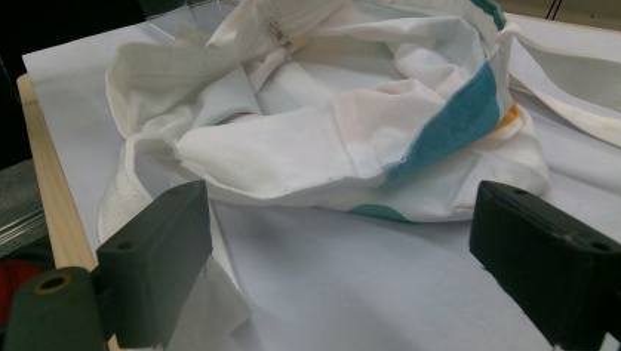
3D dist point 384,123 to point 423,336: 0.125 meters
sensor-to-point 384,123 distance: 0.209 meters
point 233,329 / point 329,218 distance: 0.080 meters
greater camera distance (point 443,147, point 193,227): point 443,147
